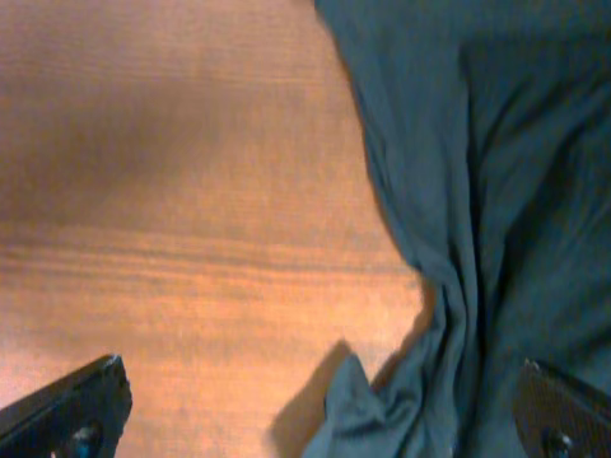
the surface at column 564, row 148 further than 14 cm from cam yep
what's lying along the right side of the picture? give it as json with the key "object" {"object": "dark crumpled fabric"}
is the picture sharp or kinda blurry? kinda blurry and soft
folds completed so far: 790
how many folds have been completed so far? 790 folds
Measure how much further back the surface at column 600, row 204 is relative to the surface at column 112, row 382. In cm, please. 22.8
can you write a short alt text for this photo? a crumpled dark cloth lies on a brown wooden surface between two black gripper tips.
